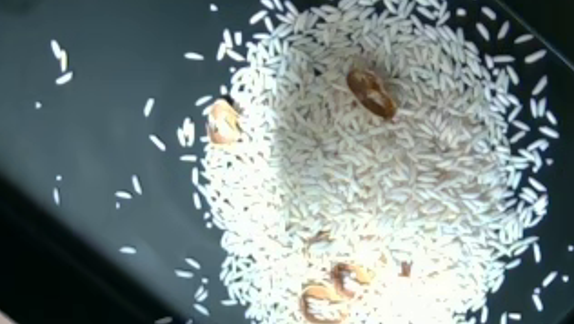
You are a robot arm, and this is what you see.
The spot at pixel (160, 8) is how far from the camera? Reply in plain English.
Estimated at 8.2 inches.
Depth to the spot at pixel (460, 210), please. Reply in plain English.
I'd estimate 8.2 inches.
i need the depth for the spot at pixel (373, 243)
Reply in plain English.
8.2 inches, roughly.
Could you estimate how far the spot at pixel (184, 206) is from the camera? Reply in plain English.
The camera is 8.4 inches from the spot at pixel (184, 206).
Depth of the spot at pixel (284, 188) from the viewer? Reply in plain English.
Looks like 8.2 inches.
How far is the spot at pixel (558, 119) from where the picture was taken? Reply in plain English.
It's about 8.1 inches away.
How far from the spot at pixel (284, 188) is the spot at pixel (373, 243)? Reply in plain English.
Just about 1.5 inches.
